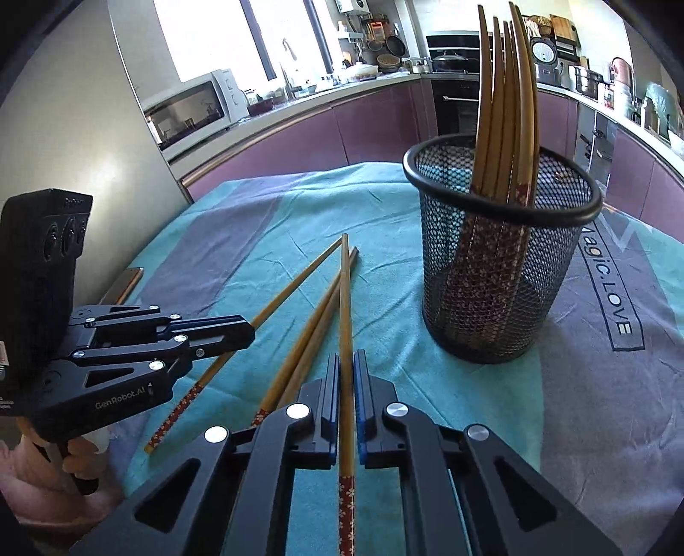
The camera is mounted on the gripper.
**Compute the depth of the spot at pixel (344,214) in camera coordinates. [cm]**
Around 24.9 centimeters.

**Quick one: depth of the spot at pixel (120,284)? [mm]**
Estimated at 293 millimeters.

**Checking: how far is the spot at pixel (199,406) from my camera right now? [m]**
I'd say 0.146 meters.

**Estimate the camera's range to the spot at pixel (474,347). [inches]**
Around 4.8 inches.

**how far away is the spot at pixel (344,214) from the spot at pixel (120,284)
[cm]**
About 35.0 centimeters, straight-line.

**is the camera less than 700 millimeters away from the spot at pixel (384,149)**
no

